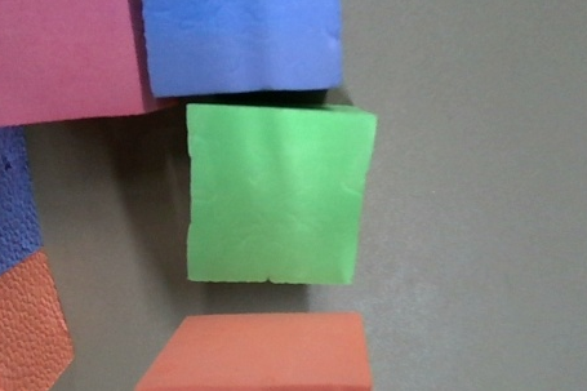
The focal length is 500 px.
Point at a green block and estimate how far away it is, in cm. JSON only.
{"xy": [279, 172], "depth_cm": 16.0}
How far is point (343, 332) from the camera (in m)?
0.16
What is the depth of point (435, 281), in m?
0.24
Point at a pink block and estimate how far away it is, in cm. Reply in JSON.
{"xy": [35, 17], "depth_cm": 14.3}
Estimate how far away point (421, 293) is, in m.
0.24
